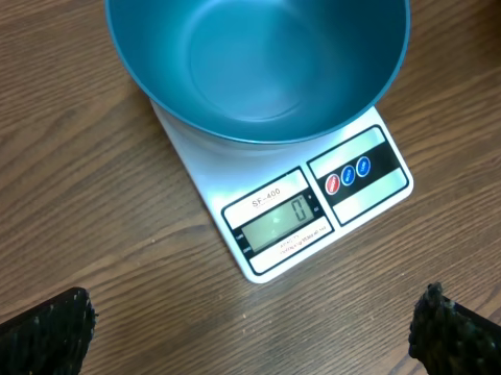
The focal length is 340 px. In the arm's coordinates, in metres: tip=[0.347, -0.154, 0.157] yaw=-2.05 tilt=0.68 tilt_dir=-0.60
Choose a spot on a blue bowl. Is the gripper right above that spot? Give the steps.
Blue bowl: pixel (265, 71)
Spot straight below the gripper: (235, 278)
Gap right in the image ≈ 0.016 m
Gap up in the image ≈ 0.146 m
Image right, in the arm's axes = (cos(yaw), sin(yaw)) = (cos(-2.05), sin(-2.05)) = (-0.461, -0.887)
Image up, in the arm's axes = (-sin(yaw), cos(yaw)) = (0.887, -0.461)
Move = gap right × image right + gap up × image up = 0.016 × (-0.461, -0.887) + 0.146 × (0.887, -0.461) = (0.122, -0.081) m
New position = tip + move = (0.347, -0.154) + (0.122, -0.081) = (0.469, -0.235) m
Distance to move = √(0.122² + (-0.081)²) = 0.146 m
Lined up (within 0.02 m)? 0.146 ≥ 0.02, so no
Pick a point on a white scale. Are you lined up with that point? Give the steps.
White scale: pixel (289, 194)
Spot straight below the gripper: (235, 278)
Gap right in the image ≈ 0.037 m
Gap up in the image ≈ 0.061 m
Image right, in the arm's axes = (cos(yaw), sin(yaw)) = (cos(-2.05), sin(-2.05)) = (-0.461, -0.887)
Image up, in the arm's axes = (-sin(yaw), cos(yaw)) = (0.887, -0.461)
Move = gap right × image right + gap up × image up = 0.037 × (-0.461, -0.887) + 0.061 × (0.887, -0.461) = (0.037, -0.061) m
New position = tip + move = (0.347, -0.154) + (0.037, -0.061) = (0.384, -0.215) m
Distance to move = √(0.037² + (-0.061)²) = 0.071 m
Lined up (within 0.02 m)? 0.071 ≥ 0.02, so no
